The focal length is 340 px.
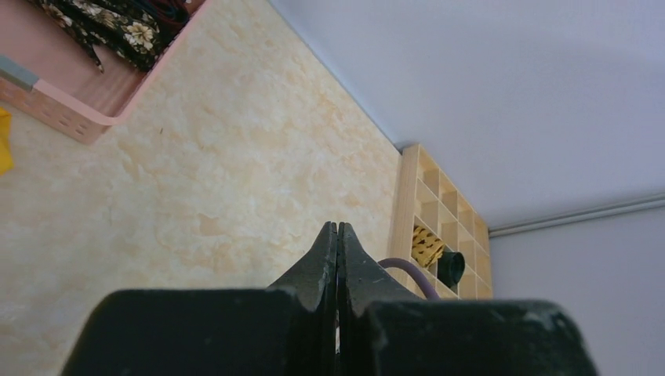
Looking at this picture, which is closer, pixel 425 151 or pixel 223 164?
pixel 223 164

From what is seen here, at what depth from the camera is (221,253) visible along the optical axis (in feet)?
1.46

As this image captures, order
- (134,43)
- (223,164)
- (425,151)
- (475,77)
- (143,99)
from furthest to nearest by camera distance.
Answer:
(425,151) → (475,77) → (223,164) → (143,99) → (134,43)

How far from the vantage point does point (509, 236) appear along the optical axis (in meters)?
1.09

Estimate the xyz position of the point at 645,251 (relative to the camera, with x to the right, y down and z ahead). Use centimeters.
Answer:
(76.7, 15.9, 83.4)

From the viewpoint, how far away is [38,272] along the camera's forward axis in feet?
1.00

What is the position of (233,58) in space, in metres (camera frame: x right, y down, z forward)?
(-0.172, -0.214, 0.555)

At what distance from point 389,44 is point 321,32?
0.15 metres

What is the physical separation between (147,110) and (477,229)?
95.0cm

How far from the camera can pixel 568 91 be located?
0.71 meters

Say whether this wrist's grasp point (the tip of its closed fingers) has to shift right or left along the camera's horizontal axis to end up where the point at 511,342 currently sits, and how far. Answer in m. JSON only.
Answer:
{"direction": "right", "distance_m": 0.016}

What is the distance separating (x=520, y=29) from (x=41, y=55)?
28.87 inches

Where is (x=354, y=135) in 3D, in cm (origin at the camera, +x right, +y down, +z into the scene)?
(3.6, -11.9, 76.2)

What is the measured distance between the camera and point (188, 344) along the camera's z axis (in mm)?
31

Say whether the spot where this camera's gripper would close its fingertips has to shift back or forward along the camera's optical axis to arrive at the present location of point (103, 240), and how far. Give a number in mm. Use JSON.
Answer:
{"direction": "forward", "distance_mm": 201}

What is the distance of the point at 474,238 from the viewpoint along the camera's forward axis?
100.7 cm

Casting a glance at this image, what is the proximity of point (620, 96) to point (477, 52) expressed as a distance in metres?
0.31

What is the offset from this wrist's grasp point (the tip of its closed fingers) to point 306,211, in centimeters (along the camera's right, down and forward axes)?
(-5.4, 2.0, 43.2)

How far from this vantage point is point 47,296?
0.30 metres

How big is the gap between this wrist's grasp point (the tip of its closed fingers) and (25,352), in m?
0.32

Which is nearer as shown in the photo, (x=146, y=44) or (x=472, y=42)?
(x=146, y=44)

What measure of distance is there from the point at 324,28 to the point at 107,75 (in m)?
0.45

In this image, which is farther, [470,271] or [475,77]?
[470,271]

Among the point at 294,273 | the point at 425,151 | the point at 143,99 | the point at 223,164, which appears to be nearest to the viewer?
the point at 294,273

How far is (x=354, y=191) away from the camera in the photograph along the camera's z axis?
2.304 feet

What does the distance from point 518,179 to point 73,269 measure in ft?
3.21

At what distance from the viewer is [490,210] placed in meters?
1.06
